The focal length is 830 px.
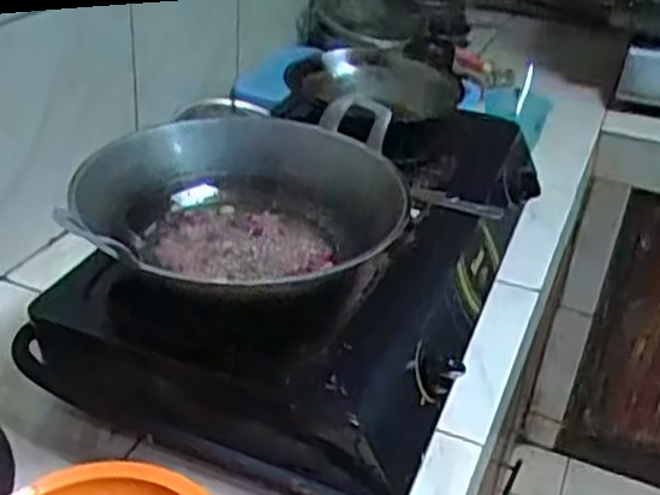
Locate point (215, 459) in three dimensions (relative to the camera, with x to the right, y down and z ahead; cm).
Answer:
(-9.8, 18.1, 70.3)

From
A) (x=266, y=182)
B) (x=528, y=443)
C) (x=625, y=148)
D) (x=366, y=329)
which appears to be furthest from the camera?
(x=528, y=443)

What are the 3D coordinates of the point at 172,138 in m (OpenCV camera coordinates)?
(-0.149, -0.103, 0.777)

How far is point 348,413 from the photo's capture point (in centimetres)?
67.3

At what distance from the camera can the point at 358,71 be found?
113.5 cm

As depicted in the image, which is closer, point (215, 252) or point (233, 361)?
point (233, 361)

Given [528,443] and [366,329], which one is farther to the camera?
[528,443]

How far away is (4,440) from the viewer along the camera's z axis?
746 mm

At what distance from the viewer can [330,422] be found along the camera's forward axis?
0.69 metres

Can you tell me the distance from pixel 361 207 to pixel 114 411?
0.30m

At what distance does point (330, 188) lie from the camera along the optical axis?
2.664ft

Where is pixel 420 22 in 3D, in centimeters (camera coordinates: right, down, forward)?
(16.4, -41.2, 151.4)

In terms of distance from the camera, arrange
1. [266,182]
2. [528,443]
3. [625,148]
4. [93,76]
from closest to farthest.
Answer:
[266,182] → [93,76] → [625,148] → [528,443]

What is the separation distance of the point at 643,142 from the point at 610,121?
0.07 meters

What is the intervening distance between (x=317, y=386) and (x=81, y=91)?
0.56 m

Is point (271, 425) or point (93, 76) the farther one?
point (93, 76)

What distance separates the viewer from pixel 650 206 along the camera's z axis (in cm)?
157.1

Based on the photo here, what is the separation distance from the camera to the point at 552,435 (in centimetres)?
183.0

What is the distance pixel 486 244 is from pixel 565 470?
0.98m

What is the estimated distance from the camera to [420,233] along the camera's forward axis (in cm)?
88.5

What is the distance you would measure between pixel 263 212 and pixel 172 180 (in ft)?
0.32

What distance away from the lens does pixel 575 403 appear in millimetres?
1750

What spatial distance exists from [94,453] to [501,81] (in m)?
1.01
